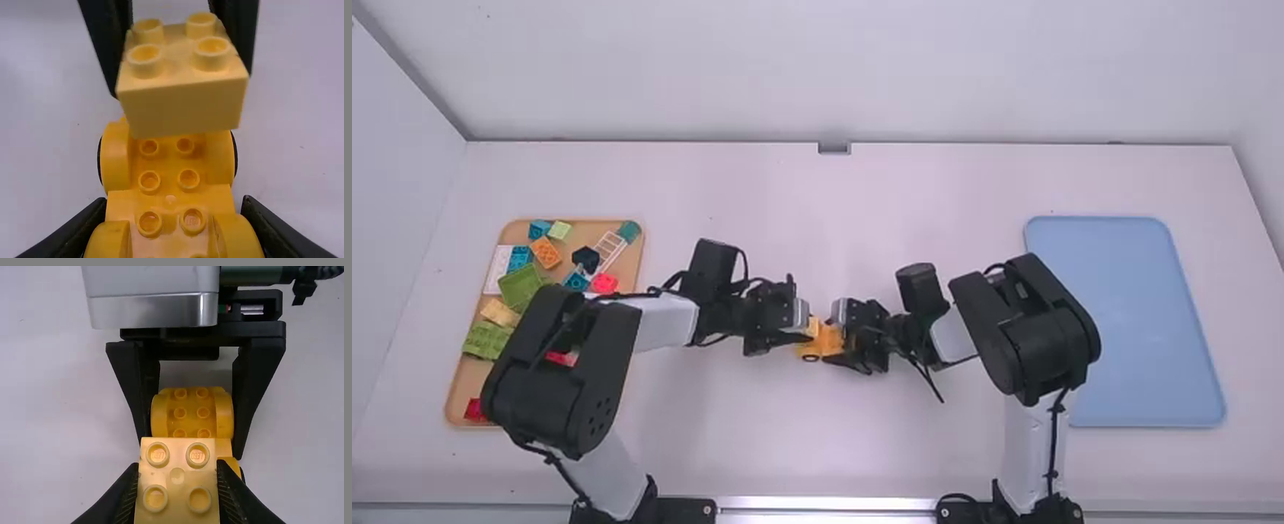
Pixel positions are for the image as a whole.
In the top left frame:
Move the jaws to point at the pale yellow block @ (180,107): how far each way?
=> 1 millimetre to the right, then 54 millimetres up
